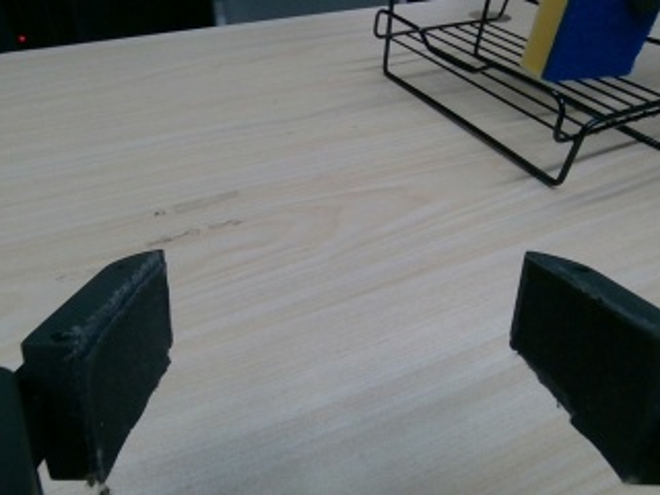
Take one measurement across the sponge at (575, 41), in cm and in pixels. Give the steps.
Real size ~ 7.6 cm
Endpoints: (529, 41), (644, 41)
Size in the image = 644 - 529 = 115 px
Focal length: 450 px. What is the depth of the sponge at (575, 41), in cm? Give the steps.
Depth = focal length * real size / size in the image = 450 * 7.6 / 115 = 29.7 cm
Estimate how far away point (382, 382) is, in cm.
18.6
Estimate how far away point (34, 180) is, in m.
0.290
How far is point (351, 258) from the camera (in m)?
0.237
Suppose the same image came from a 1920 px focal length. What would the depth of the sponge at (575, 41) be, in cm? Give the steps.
Depth = focal length * real size / size in the image = 1920 * 7.6 / 115 = 126.9 cm
